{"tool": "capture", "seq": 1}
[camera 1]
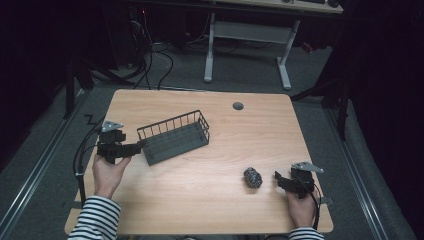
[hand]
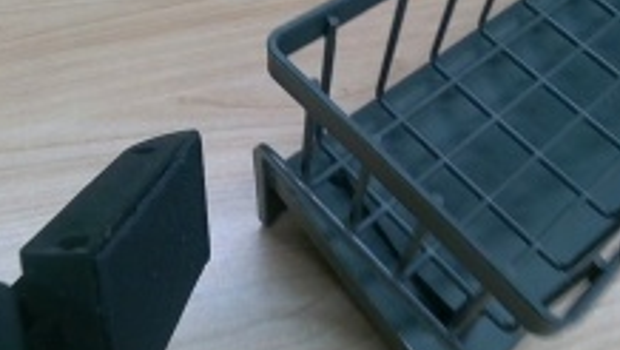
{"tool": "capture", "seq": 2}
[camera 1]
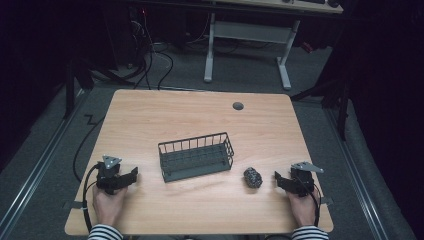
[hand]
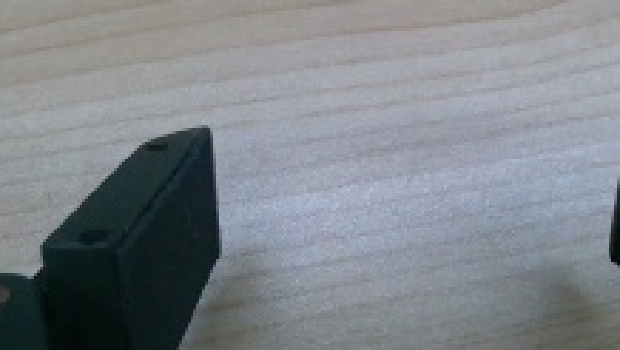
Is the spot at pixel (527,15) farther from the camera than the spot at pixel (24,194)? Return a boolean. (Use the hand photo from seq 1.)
True

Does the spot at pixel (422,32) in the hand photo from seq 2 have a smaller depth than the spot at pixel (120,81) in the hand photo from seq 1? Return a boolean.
True

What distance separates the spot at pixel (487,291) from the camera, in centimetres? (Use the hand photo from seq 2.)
11.1 centimetres

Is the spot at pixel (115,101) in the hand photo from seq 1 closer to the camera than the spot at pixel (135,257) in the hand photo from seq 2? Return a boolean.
False

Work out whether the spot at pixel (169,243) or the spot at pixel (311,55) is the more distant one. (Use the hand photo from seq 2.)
The spot at pixel (311,55)

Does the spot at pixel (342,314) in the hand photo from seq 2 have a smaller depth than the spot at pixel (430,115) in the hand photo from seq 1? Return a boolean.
True

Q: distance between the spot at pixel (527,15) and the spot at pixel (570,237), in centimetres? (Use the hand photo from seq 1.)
12.0 centimetres

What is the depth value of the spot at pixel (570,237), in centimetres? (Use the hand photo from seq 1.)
22.2 centimetres

